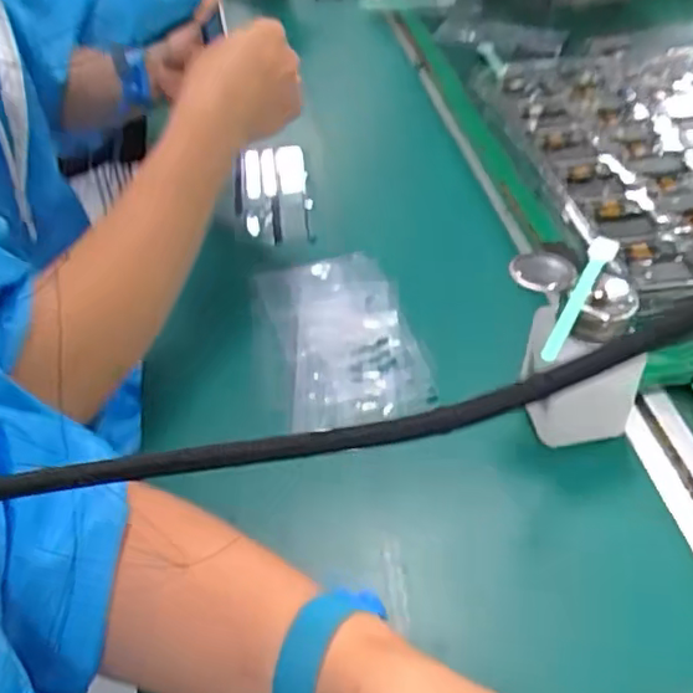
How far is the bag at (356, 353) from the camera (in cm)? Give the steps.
Edge pixels: (323, 258), (358, 424)
Physical size parallel to the image plane ~ 12.2 cm
Size in pixels = sqrt((358 - 323)**2 + (424 - 258)**2) = 170 px
Focal length ~ 740 px
Depth = focal length * physical size / size in pixels = 740 * 12.2 / 170 = 53.1 cm
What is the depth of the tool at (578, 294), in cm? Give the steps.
Edge pixels: (608, 238), (546, 362)
Physical size parallel to the image plane ~ 7.5 cm
Size in pixels = sqrt((608 - 546)**2 + (362 - 238)**2) = 139 px
Depth = focal length * physical size / size in pixels = 740 * 7.5 / 139 = 39.9 cm
